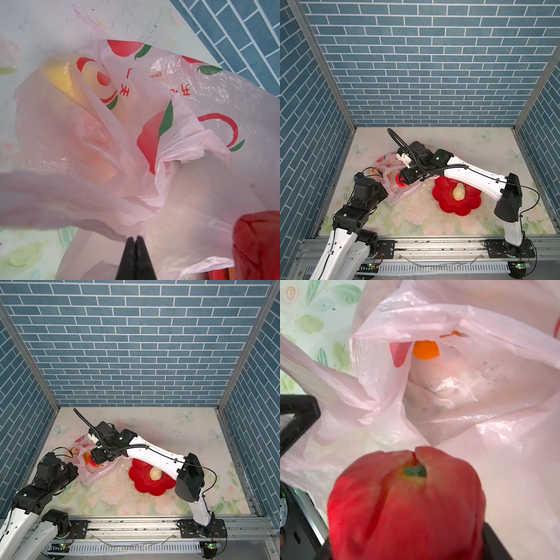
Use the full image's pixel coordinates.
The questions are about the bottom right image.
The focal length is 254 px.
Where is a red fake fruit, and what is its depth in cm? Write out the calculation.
Pixel: (406, 508)
Endpoints: (328, 526), (483, 526)
Span in the image = 483 - 328 = 155 px
True span ≈ 4.6 cm
Distance = focal length × true span / span in the image = 254 × 4.6 / 155 = 7.5 cm
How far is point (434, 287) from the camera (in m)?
0.147
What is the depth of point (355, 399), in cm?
18.3
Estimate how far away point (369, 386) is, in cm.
18.3
